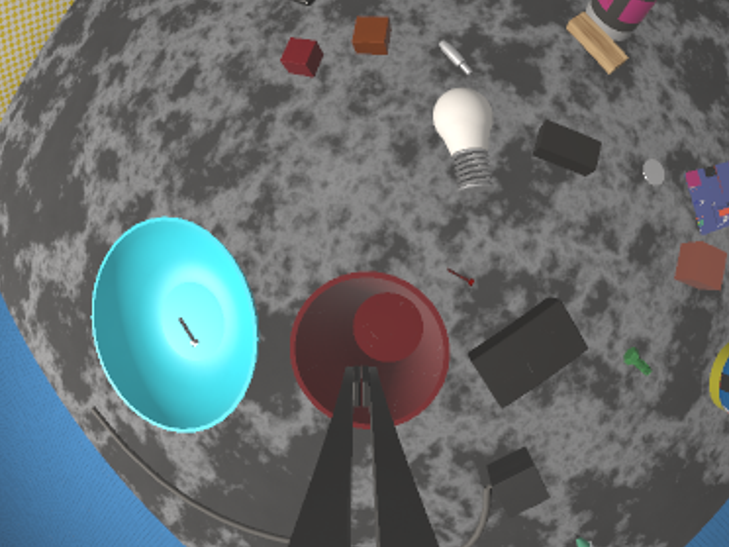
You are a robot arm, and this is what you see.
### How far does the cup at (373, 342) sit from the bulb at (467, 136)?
approx 16.0 centimeters

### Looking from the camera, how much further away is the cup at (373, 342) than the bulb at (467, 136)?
It's 4.4 centimeters deeper.

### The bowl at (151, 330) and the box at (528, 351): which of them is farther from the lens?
Farther: the bowl

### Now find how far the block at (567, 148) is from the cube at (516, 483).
They're about 24.1 centimeters apart.

